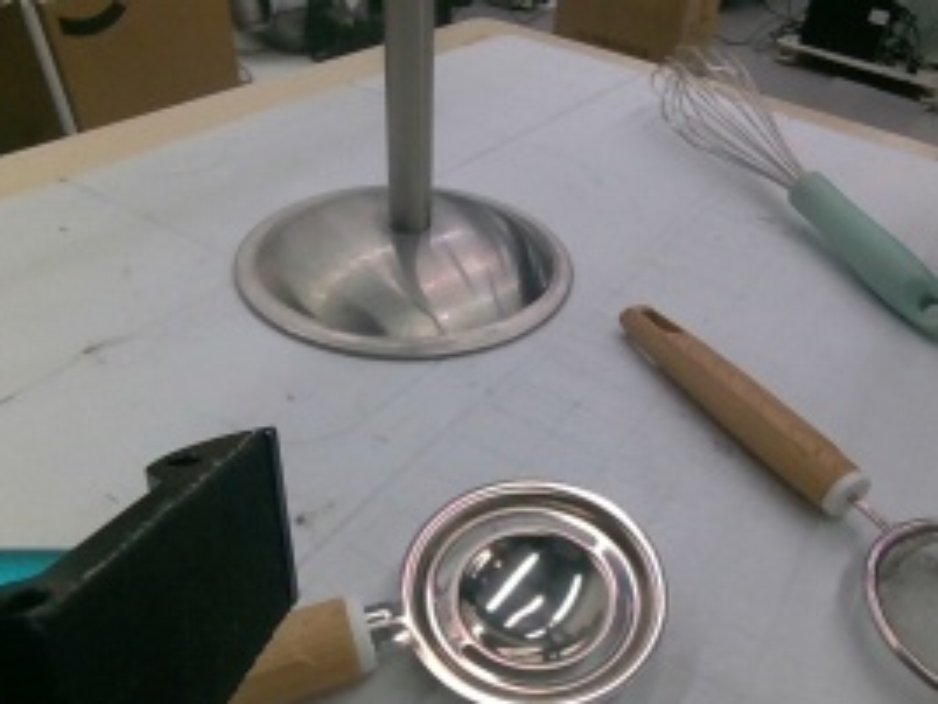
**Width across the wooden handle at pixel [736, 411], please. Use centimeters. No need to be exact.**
Best guess: 2 cm.

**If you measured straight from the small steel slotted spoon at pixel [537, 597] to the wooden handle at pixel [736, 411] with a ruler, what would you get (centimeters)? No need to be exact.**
It comes to 11 cm.

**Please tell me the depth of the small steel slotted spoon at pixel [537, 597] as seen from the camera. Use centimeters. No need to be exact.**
Estimated at 20 cm.

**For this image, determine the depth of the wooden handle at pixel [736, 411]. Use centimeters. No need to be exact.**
I'd say 27 cm.

